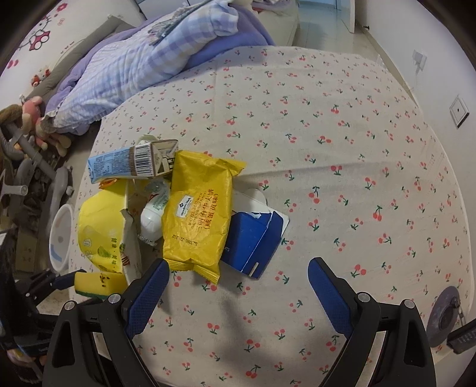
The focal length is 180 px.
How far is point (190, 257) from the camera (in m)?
0.147
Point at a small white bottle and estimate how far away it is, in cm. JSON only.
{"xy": [153, 214], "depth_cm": 18.4}
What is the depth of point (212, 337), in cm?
15.7
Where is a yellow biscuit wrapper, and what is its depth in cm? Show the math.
Location: (196, 214)
Endpoints: (184, 270), (211, 156)
Apparent size = √((211 - 184)² + (270 - 156)²) = 117 px
Physical size ≈ 10.7 cm
Distance = focal length · physical size / apparent size = 180 · 10.7 / 117 = 16.5 cm
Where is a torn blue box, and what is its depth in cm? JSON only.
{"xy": [253, 241], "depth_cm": 16.3}
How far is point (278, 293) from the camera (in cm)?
16.0
